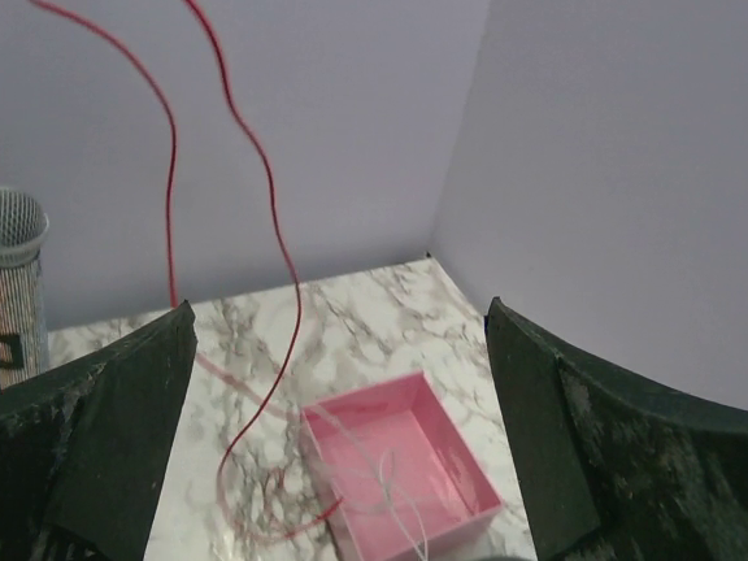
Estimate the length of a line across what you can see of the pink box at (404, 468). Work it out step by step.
Real size ≈ 16.0 cm
Endpoints: (321, 500), (465, 445)
Size in the image = √((465 - 321)² + (500 - 445)²) = 154 px
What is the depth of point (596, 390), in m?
0.085
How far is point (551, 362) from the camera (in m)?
0.101
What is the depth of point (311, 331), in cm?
71.5
